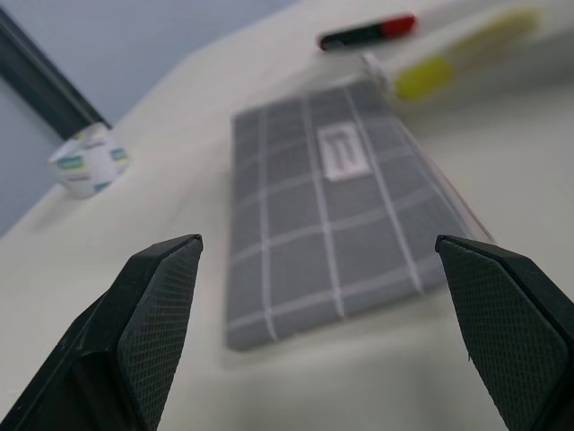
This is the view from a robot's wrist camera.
[request] By what amount is the point at 245,202 deeper than the point at 303,217? Report lengths in inches. Tell me briefly.
[reply] 1.2 in farther.
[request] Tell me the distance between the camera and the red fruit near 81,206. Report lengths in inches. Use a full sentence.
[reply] I can't answer that: there isn't a red fruit in the photo.
[request] Is there a highlighter in view? (Y/N)
[reply] Y.
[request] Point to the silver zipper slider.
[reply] This photo doesn't show any silver zipper slider.
